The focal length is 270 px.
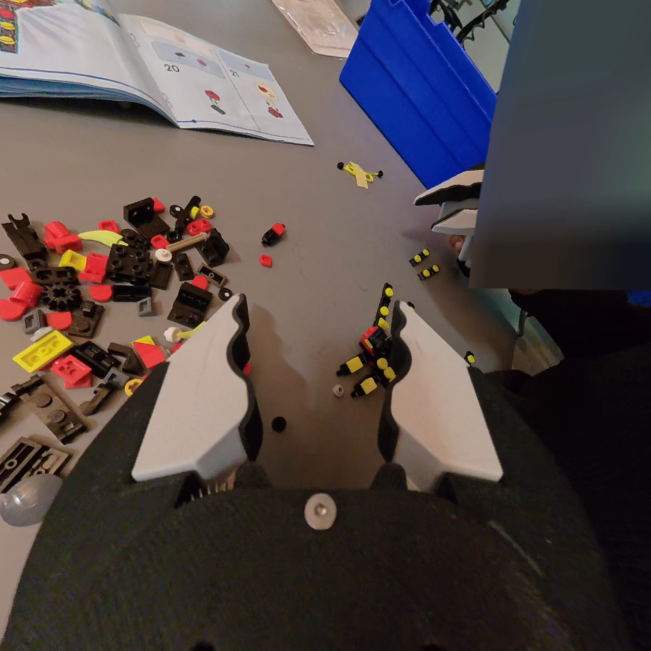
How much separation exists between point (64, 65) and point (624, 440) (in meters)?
0.408

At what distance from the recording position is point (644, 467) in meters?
0.171

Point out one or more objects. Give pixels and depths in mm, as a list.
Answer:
- blue bin [415, 84]: 334 mm
- small black-and-red assembly [273, 235]: 196 mm

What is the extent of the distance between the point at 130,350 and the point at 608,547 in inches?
11.56

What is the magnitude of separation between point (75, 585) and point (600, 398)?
314 mm

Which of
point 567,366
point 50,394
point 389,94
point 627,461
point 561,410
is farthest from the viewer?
point 389,94

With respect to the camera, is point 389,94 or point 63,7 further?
point 389,94

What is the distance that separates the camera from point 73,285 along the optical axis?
124 mm

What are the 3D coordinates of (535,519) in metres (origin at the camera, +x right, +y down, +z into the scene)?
(0.041, 0.038, 0.053)

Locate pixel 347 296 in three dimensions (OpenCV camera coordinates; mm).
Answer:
(18, -24, 225)

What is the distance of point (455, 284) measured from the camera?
0.340 metres

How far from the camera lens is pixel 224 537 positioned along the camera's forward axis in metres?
0.047

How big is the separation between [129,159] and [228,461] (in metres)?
0.191

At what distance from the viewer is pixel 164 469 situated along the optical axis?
60 millimetres

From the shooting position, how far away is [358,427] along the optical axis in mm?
183

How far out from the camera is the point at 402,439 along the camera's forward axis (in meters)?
0.069

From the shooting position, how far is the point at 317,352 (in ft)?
0.618

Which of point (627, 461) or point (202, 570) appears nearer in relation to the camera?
point (202, 570)
